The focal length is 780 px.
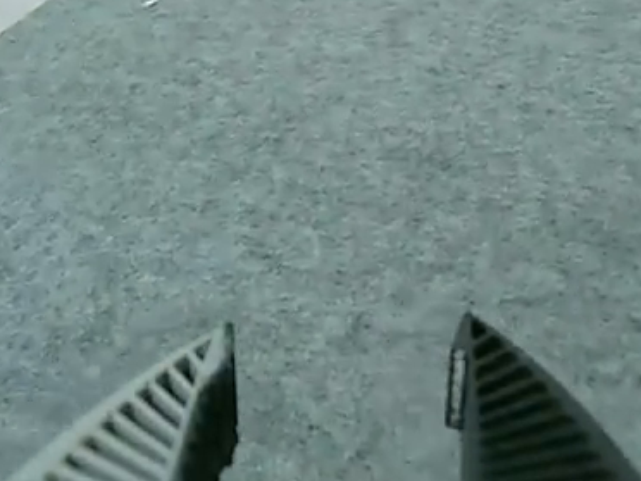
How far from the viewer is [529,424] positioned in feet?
0.338

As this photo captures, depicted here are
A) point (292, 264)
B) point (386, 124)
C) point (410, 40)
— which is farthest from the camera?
point (410, 40)

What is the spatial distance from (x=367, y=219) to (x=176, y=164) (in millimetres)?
100

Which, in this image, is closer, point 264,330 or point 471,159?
point 264,330

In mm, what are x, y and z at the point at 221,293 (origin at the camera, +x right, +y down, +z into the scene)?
(-38, 21, 300)

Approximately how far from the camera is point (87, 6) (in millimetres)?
486

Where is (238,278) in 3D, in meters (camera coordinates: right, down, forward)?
(-0.032, 0.015, 0.305)

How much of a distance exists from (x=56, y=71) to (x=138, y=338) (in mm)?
212

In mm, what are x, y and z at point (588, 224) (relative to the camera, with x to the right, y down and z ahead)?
(104, -6, 301)

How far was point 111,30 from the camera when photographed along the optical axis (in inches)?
18.15

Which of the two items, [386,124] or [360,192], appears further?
[386,124]

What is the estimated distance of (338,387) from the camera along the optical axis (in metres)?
0.264

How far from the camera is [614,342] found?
26.3cm

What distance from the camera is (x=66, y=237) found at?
0.334m

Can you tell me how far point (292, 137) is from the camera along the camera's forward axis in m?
0.366

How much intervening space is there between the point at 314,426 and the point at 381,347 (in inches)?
1.49

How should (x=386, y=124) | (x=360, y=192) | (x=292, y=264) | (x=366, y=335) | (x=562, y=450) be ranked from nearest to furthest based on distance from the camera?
1. (x=562, y=450)
2. (x=366, y=335)
3. (x=292, y=264)
4. (x=360, y=192)
5. (x=386, y=124)

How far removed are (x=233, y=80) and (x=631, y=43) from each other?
202 millimetres

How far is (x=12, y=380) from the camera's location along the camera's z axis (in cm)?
28.3

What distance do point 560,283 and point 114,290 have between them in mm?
171

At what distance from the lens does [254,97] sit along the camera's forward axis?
393mm

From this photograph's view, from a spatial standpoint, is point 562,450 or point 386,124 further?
point 386,124

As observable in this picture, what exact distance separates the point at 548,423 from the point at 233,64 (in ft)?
1.134
